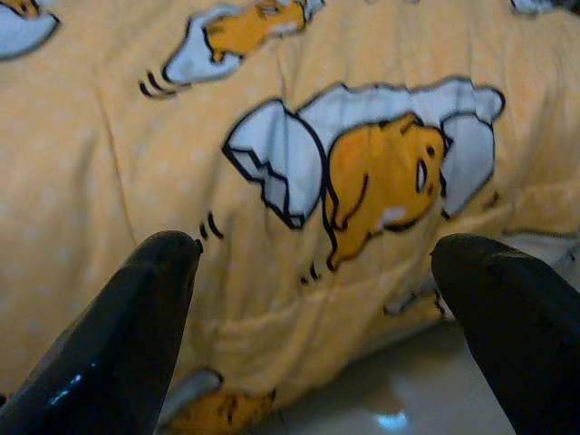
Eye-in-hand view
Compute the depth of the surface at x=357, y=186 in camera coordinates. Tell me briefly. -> In this image, the depth of the surface at x=357, y=186 is roughly 0.352 m.
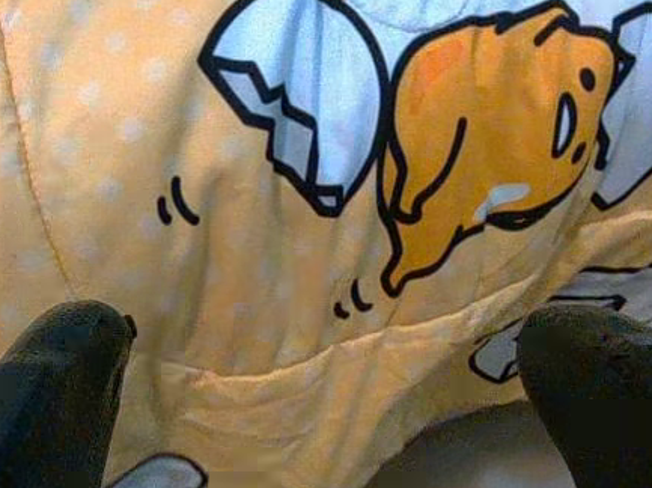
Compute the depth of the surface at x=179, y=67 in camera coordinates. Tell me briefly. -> In this image, the depth of the surface at x=179, y=67 is roughly 0.274 m.
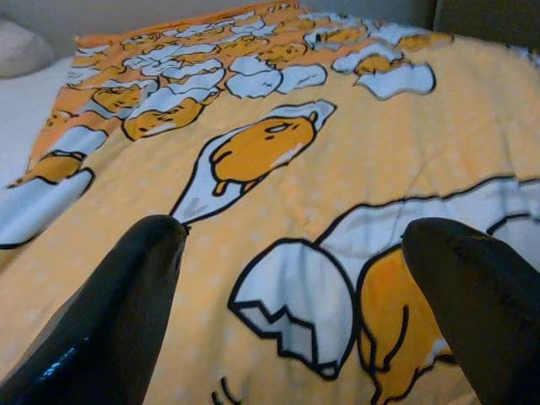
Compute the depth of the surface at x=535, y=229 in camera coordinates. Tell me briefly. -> In this image, the depth of the surface at x=535, y=229 is roughly 0.310 m.
